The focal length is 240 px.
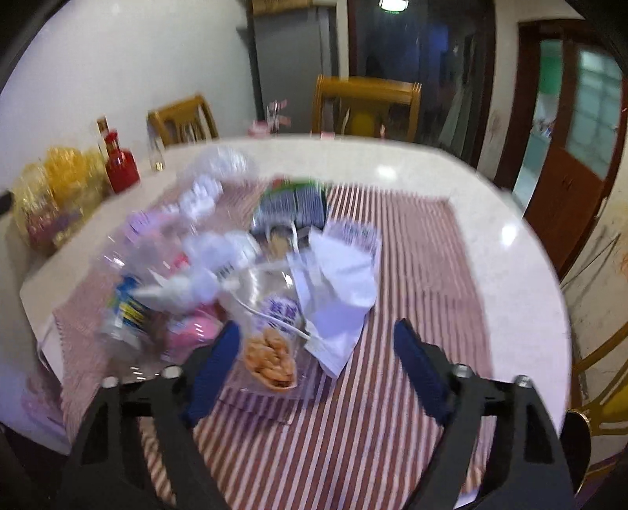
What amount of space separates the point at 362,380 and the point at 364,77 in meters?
2.675

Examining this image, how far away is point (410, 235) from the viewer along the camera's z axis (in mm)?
319

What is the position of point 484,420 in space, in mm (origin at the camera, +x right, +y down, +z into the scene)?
(150, 145, 138)

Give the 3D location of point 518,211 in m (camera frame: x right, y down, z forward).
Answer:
(2.075, -0.488, 1.797)

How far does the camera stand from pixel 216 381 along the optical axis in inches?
3.09

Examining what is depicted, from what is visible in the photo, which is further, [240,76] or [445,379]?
[240,76]

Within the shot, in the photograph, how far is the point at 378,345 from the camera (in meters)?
0.207

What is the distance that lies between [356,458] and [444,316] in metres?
0.165

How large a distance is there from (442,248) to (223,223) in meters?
0.327

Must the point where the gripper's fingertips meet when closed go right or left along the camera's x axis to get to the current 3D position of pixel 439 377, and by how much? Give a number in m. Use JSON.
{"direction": "right", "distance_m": 0.041}

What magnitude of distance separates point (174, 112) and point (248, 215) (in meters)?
0.996

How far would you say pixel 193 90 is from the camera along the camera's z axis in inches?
38.09

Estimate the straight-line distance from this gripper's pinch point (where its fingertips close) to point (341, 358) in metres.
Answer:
0.050

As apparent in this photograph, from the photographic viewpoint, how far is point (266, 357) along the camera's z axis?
0.138m

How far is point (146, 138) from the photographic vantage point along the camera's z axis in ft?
2.596

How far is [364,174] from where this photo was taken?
18.38 inches

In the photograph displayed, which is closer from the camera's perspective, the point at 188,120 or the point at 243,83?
the point at 188,120

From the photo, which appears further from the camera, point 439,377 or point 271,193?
point 271,193

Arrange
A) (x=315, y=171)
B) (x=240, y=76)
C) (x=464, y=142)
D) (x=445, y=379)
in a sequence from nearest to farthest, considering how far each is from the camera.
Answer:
1. (x=445, y=379)
2. (x=315, y=171)
3. (x=240, y=76)
4. (x=464, y=142)

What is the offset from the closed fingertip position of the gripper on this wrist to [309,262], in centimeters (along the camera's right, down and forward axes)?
(-0.8, -3.4, 5.5)

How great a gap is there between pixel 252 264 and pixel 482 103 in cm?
285.4

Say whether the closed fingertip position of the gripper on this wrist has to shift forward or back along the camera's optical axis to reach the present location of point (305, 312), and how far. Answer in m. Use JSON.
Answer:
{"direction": "forward", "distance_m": 0.033}

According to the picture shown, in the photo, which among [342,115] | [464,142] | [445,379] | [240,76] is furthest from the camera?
[464,142]

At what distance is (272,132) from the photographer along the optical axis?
143.5 centimetres

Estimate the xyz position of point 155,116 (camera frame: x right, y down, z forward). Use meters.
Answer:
(-0.725, -0.637, 0.751)

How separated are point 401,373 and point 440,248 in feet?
0.617

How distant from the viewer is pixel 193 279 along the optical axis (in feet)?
0.558
